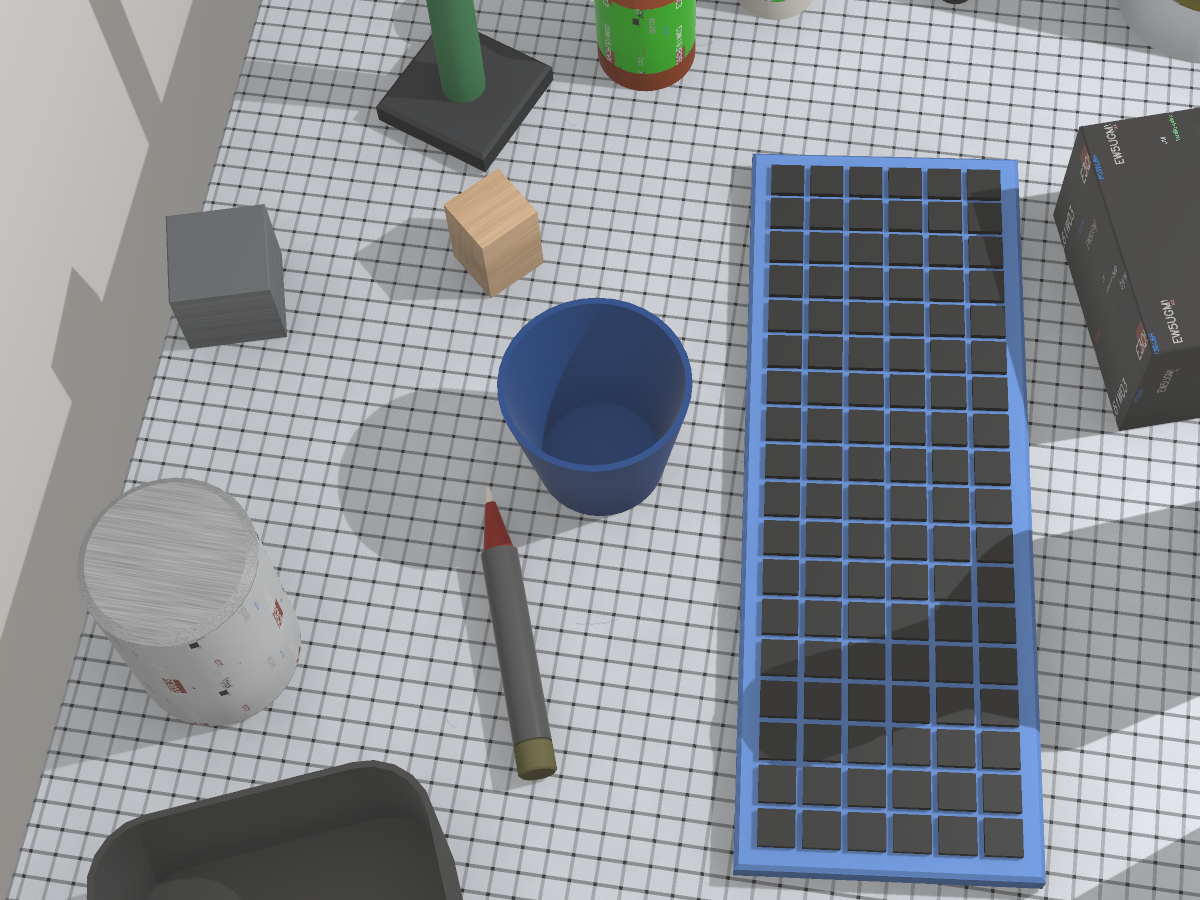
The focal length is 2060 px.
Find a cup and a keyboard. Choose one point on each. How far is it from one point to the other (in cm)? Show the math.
Cup: pixel (596, 401), depth: about 97.2 cm
Keyboard: pixel (887, 529), depth: about 92.9 cm
Offset across the image: about 14.4 cm
Depth offset = 97.2 - 92.9 = 4.3 cm
Straight-line distance = sqrt(offset across the image^2 + depth offset^2) = sqrt(14.4^2 + 4.3^2) = 15.0 cm
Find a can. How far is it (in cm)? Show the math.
Pixel: (190, 600)
Edges: (119, 653), (264, 550)
Size in the image = sqrt((264 - 119)^2 + (653 - 550)^2) = 178 px
Real size: about 7.2 cm
Distance = focal length * real size / size in the image = 2060 * 7.2 / 178 = 83.3 cm
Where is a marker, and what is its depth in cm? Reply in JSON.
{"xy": [516, 649], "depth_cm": 90.8}
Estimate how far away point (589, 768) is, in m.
0.90
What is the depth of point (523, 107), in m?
1.04
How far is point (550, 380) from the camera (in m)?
0.94
